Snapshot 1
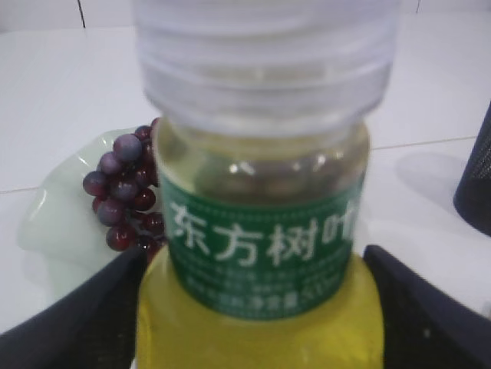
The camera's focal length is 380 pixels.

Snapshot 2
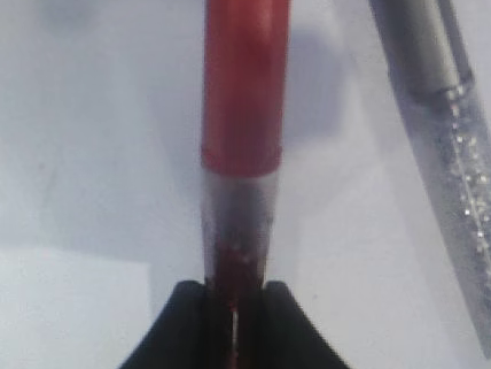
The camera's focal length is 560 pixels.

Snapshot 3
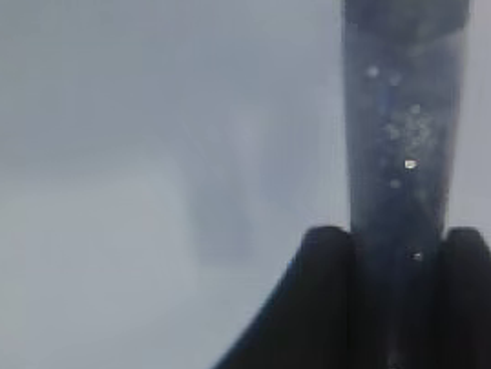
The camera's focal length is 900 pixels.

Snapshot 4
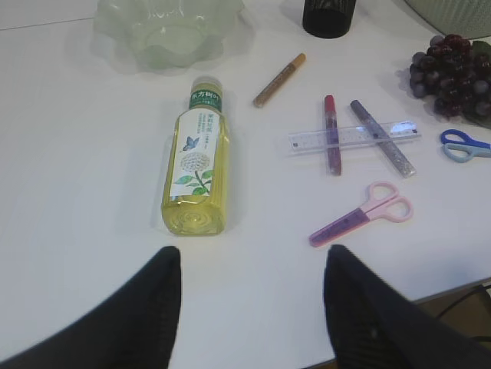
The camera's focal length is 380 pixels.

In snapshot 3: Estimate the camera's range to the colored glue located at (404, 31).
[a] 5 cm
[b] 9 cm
[b]
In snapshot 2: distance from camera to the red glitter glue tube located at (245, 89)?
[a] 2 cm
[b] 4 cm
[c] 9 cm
[c]
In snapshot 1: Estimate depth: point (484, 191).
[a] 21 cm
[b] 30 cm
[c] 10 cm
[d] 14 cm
[b]
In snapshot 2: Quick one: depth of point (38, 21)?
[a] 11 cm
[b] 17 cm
[a]
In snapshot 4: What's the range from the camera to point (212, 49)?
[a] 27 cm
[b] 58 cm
[b]
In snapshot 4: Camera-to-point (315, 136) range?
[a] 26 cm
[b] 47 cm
[b]
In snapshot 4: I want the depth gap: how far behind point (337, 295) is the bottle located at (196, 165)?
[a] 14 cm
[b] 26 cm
[b]
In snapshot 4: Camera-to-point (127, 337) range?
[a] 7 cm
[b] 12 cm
[a]
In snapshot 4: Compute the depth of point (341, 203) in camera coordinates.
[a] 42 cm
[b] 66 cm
[a]
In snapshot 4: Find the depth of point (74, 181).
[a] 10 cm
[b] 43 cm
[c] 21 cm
[b]
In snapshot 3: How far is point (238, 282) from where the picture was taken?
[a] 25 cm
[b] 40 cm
[a]
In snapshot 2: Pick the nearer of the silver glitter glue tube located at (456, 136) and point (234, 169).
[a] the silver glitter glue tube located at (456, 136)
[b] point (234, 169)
[b]
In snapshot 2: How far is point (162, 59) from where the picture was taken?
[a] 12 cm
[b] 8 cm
[a]
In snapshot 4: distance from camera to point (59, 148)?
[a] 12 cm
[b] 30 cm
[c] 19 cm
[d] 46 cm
[d]
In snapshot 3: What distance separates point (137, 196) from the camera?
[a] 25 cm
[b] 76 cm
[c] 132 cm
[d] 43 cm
[a]
